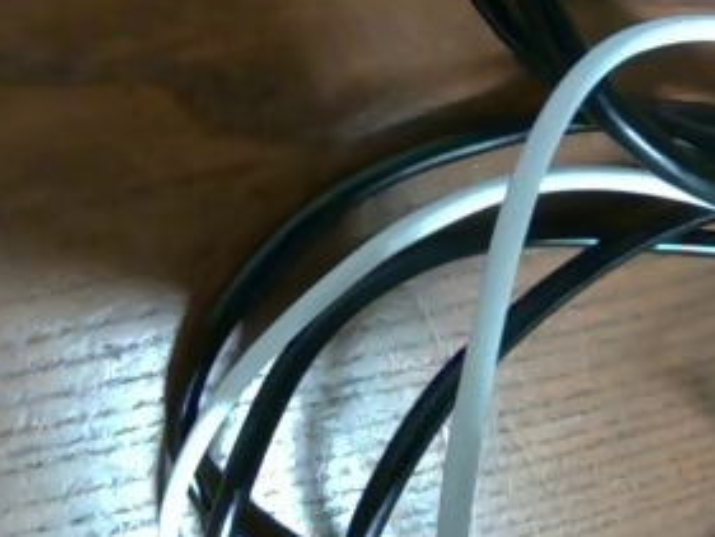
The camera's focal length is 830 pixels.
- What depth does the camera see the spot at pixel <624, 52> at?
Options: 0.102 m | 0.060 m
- 0.102 m
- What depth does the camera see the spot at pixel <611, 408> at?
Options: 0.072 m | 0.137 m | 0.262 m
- 0.137 m
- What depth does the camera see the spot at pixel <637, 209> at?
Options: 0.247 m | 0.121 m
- 0.121 m
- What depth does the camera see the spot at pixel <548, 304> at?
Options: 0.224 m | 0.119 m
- 0.119 m
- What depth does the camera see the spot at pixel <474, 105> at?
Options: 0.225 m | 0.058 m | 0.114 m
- 0.114 m
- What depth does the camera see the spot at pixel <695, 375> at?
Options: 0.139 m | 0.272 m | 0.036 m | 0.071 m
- 0.139 m
